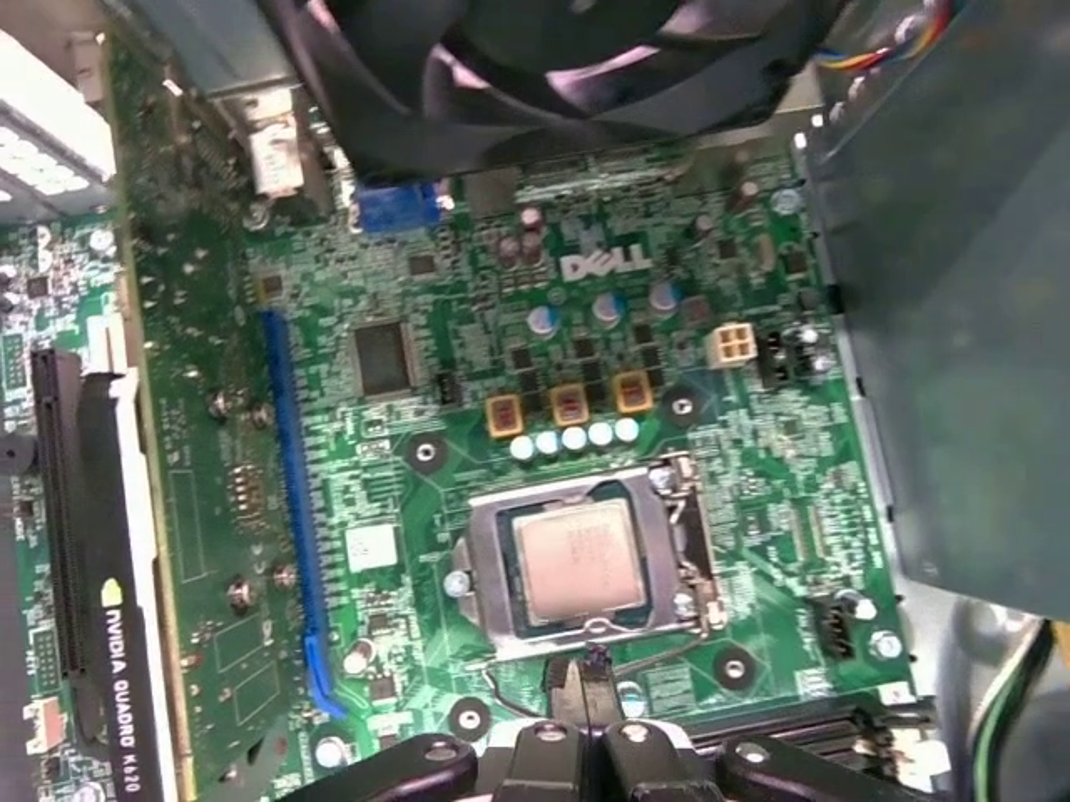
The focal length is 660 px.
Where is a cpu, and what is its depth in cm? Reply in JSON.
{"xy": [577, 563], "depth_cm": 18.0}
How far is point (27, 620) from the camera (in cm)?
18.2
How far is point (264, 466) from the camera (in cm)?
16.5
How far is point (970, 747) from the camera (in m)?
0.181
